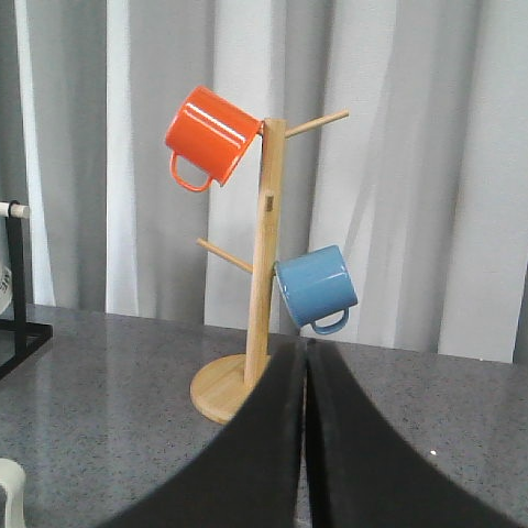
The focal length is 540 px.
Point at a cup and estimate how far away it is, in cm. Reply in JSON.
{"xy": [315, 283], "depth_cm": 52.2}
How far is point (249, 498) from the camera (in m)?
0.06
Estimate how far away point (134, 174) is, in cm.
67.2
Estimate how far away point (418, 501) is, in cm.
6.1
